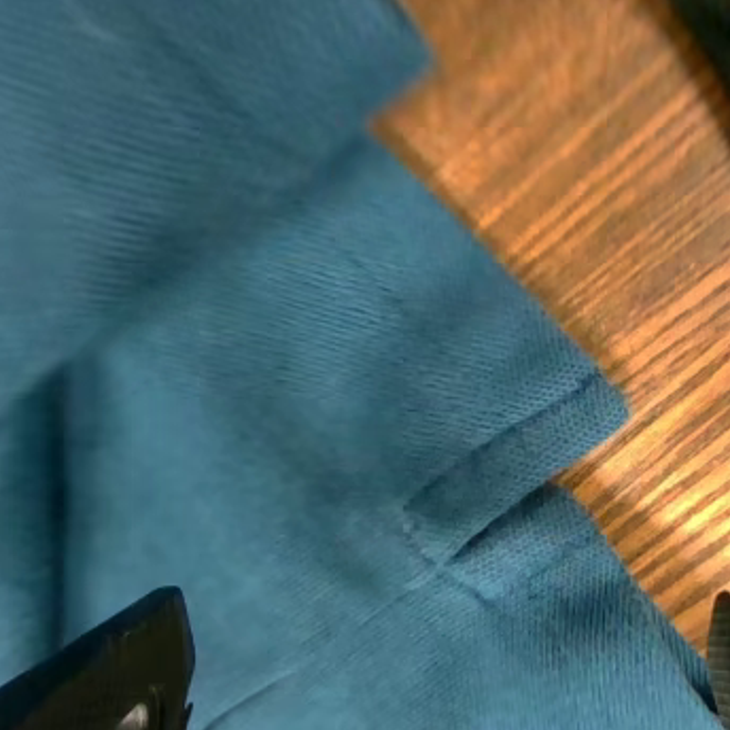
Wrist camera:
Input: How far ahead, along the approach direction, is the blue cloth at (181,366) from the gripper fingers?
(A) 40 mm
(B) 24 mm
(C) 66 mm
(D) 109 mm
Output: (A)
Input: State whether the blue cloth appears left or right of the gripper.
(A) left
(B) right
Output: (A)
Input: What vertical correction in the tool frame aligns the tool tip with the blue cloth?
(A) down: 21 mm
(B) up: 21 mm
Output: (B)
